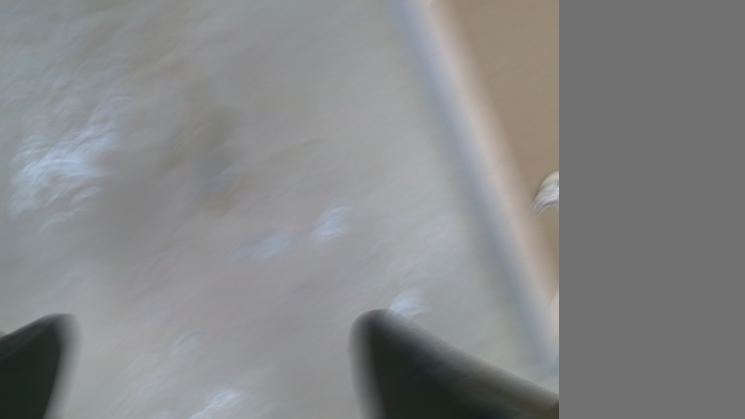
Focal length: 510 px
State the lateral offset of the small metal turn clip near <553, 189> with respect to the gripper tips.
201 millimeters to the right
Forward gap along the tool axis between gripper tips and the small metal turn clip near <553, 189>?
148 millimeters
